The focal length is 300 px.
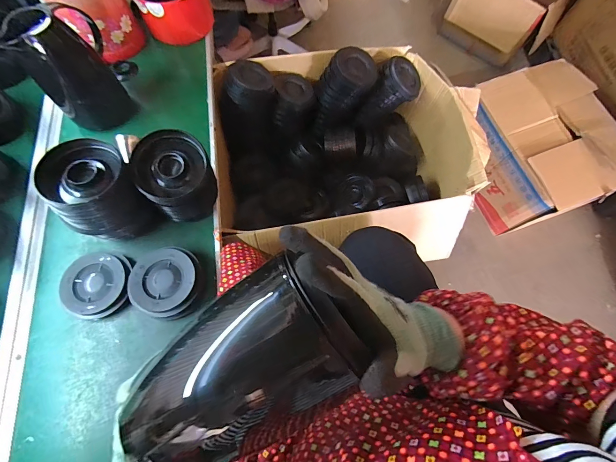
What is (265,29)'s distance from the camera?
5.203 feet

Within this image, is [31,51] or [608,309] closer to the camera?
[31,51]

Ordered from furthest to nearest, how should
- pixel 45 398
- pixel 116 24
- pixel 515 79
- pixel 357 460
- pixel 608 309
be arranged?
pixel 608 309
pixel 515 79
pixel 116 24
pixel 45 398
pixel 357 460

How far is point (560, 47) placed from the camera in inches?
66.39

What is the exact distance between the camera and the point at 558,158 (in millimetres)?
1232

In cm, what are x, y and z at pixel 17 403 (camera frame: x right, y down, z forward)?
(-47.7, 28.3, 48.7)

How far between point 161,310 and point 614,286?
6.034 feet

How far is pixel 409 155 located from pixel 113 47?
0.821 m

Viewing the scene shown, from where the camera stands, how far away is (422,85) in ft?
2.812

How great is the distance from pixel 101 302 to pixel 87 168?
230mm

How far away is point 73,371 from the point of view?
497 millimetres

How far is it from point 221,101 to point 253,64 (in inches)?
5.95

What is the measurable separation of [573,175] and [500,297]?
57.7 cm

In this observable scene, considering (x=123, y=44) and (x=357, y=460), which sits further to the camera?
(x=123, y=44)

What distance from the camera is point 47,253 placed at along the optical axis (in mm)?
570

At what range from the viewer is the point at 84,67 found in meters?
0.580

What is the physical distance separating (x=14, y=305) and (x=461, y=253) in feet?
4.816

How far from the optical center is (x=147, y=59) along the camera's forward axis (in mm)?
833

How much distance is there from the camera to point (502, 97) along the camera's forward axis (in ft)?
4.148

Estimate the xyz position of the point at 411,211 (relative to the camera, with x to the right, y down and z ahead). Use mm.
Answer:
(235, -44, 675)

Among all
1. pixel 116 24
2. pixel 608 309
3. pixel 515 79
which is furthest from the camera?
pixel 608 309

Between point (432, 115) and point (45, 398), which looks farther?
point (432, 115)

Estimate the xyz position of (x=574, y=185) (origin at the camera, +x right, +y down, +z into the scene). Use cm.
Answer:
(109.5, -18.6, 122.2)
